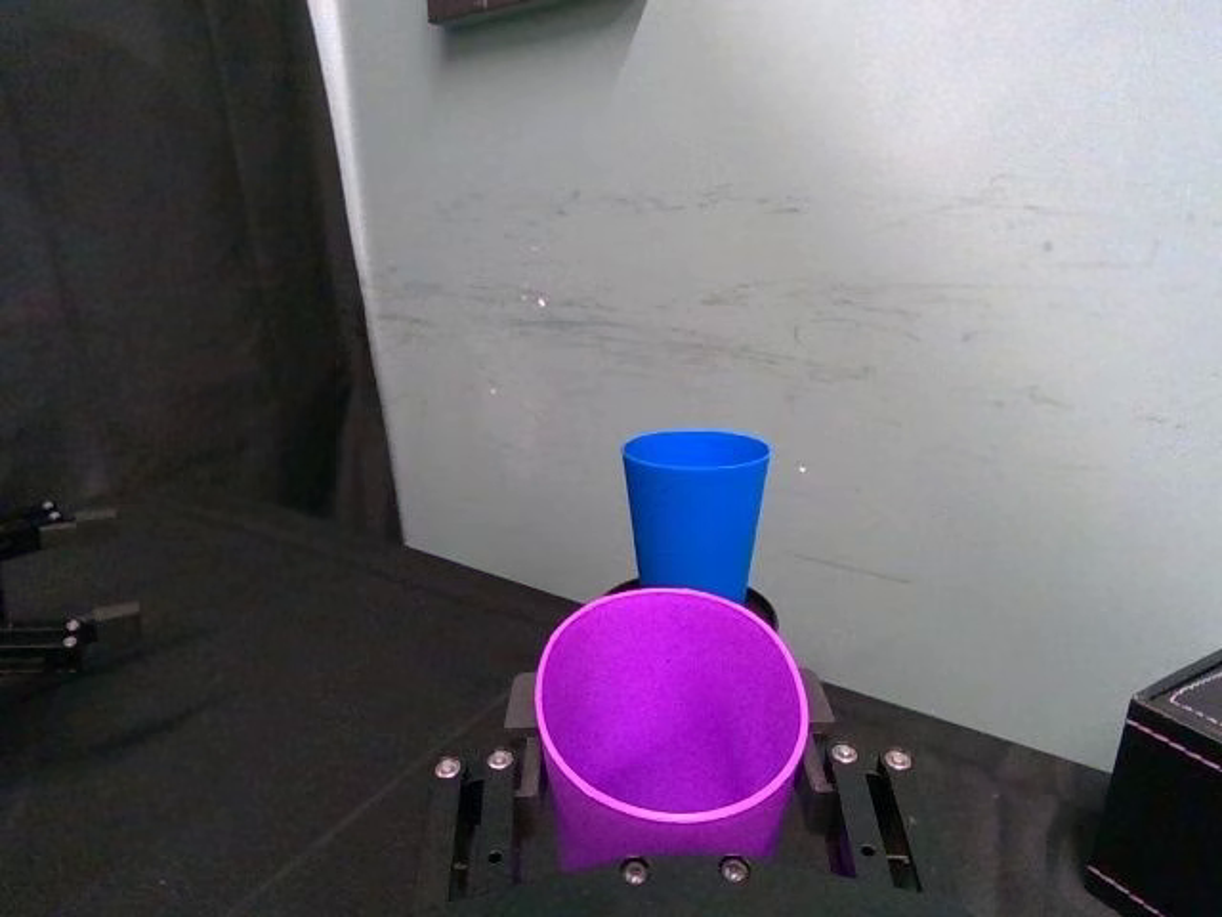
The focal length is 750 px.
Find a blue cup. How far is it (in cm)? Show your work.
Location: (694, 478)
Edges: (630, 498), (757, 521)
Size in the image = √((757 − 630)² + (521 − 498)²) = 129 px
Real size ≈ 5.4 cm
Distance from the camera = focal length × real size ÷ size in the image = 750 × 5.4 ÷ 129 = 31.4 cm
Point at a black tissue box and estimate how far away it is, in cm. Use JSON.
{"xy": [1156, 864], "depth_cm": 28.9}
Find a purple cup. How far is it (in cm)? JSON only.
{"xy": [669, 692], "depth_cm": 17.1}
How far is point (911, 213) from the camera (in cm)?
61.0
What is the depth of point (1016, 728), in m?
0.672
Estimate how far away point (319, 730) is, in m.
0.421
